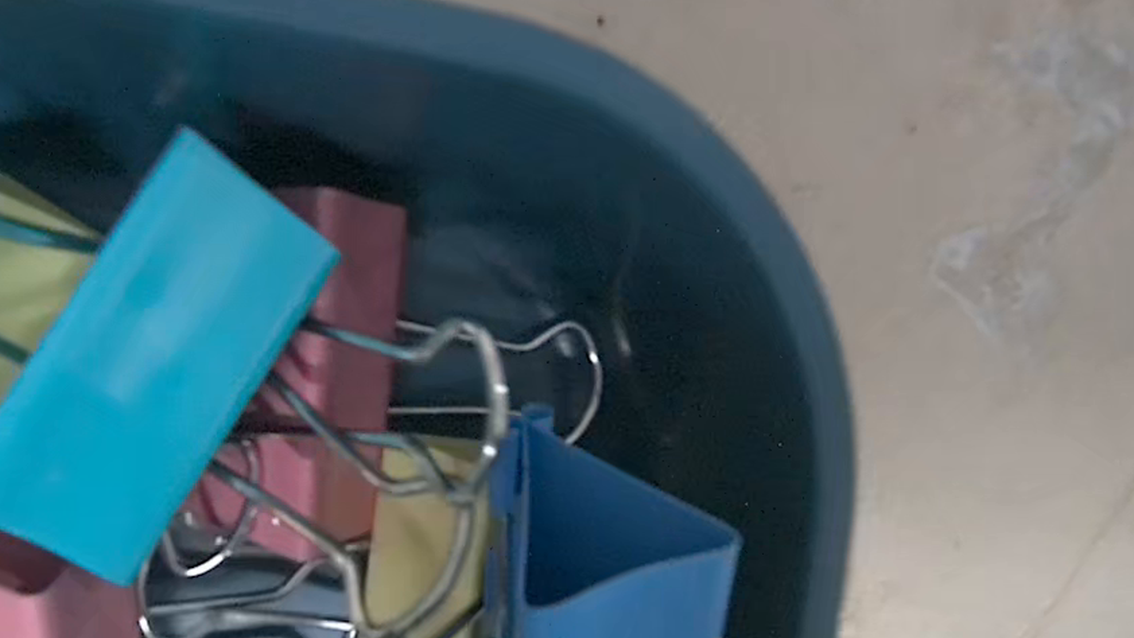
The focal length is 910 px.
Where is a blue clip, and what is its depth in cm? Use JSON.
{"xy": [84, 463], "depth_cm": 11.3}
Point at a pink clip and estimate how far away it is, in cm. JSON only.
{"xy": [12, 619], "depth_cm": 12.2}
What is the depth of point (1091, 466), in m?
0.190
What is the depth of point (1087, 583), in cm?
19.4
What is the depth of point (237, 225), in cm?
11.4
